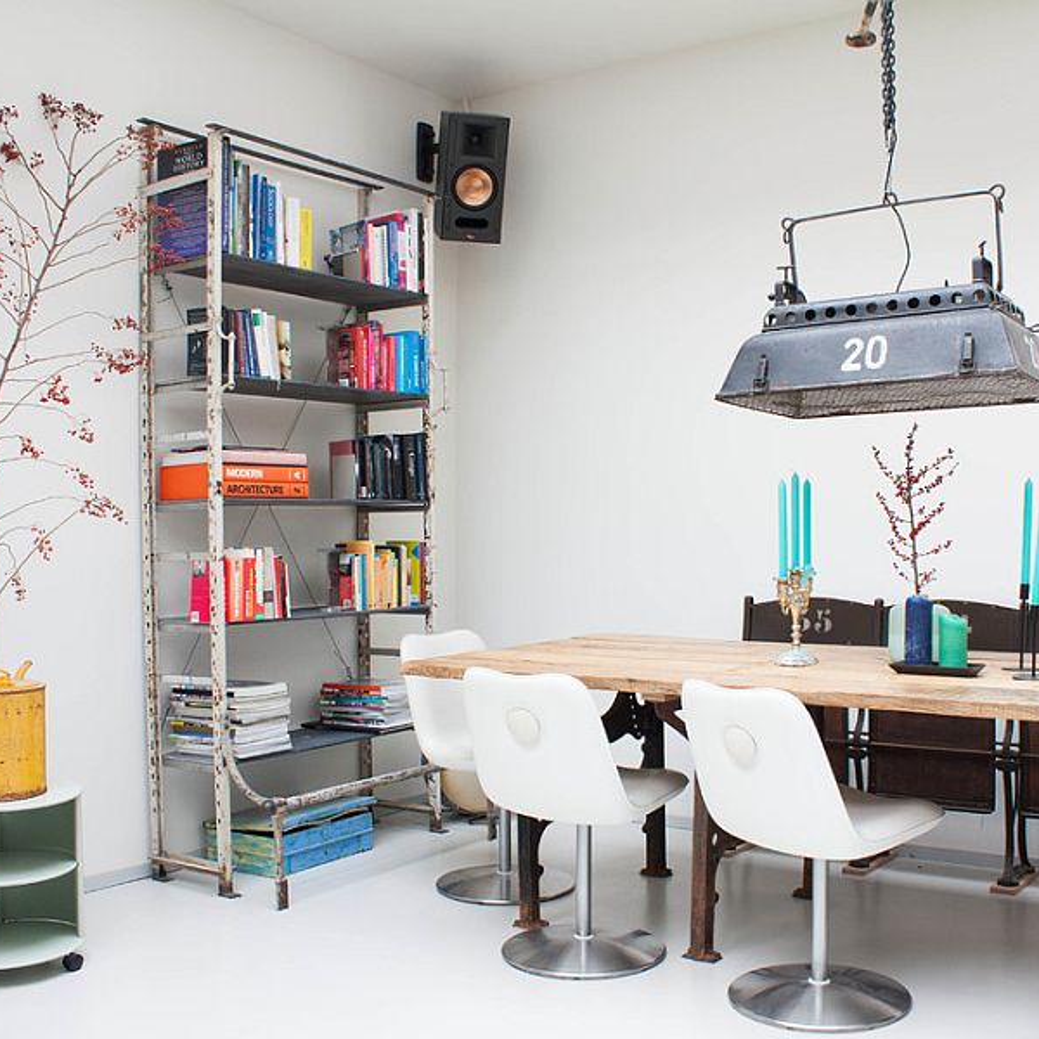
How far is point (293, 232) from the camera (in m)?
4.37
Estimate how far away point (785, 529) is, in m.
3.48
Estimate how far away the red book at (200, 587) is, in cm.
412.5
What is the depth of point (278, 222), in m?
4.30
